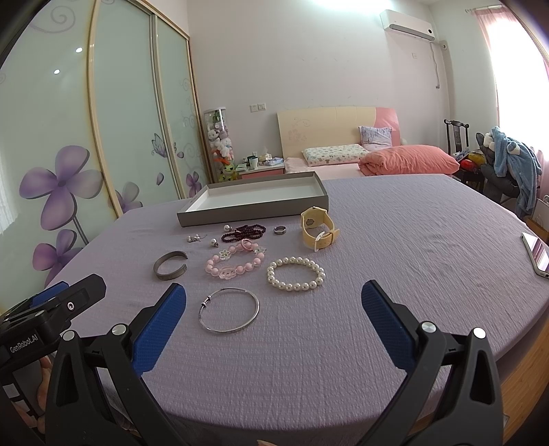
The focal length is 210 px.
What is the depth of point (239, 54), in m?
1.83
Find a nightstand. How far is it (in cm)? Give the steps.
Location: (267, 169)
Opposite edges: (239, 174), (284, 168)
Size in pixels = sqrt((284 - 239)^2 + (174 - 168)^2) = 45 px
Actual size: about 46.9 cm
Distance from the camera = focal length * actual size / size in pixels = 210 * 46.9 / 45 = 218.9 cm
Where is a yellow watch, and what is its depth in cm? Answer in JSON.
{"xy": [313, 217], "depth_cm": 35.6}
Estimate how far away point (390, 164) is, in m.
1.18
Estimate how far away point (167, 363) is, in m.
0.16
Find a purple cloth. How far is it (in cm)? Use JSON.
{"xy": [309, 375], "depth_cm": 14.5}
